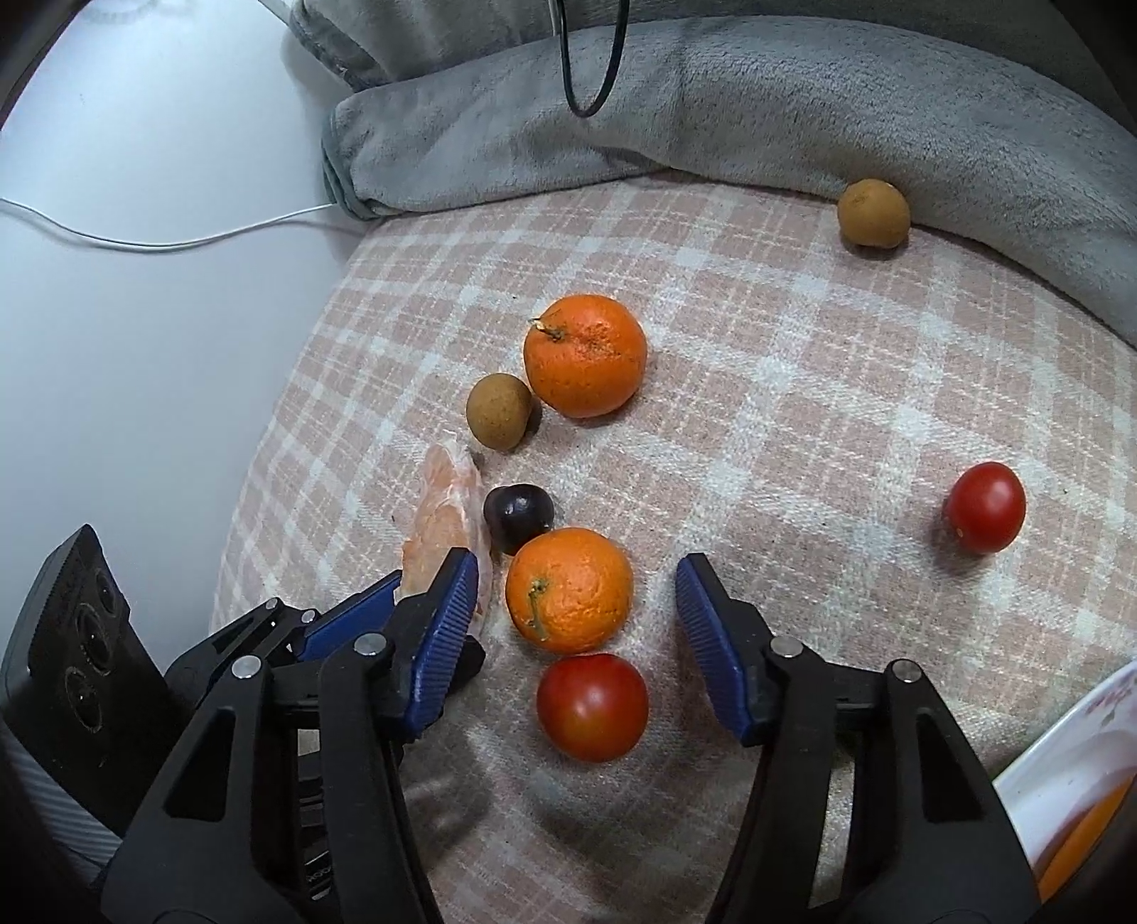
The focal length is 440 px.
How wide does the small brown longan measure? (in centimeters) Number only.
2.4
From the camera's point of view, is the red tomato or the folded grey fleece blanket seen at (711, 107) farther away?
folded grey fleece blanket
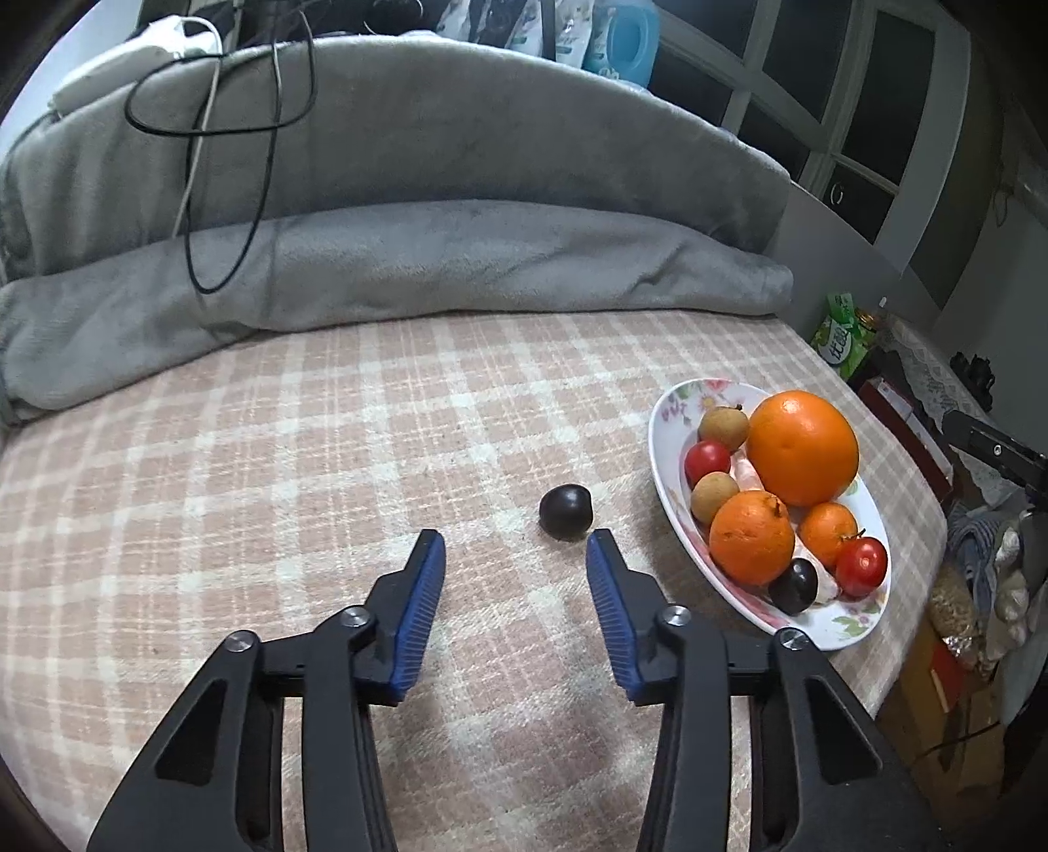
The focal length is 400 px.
How wide does the dark plum measure? (in centimeters) Number only.
2.3
From the camera's point of view, is the dark plum or the rolled grey blanket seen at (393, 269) farther away?
rolled grey blanket
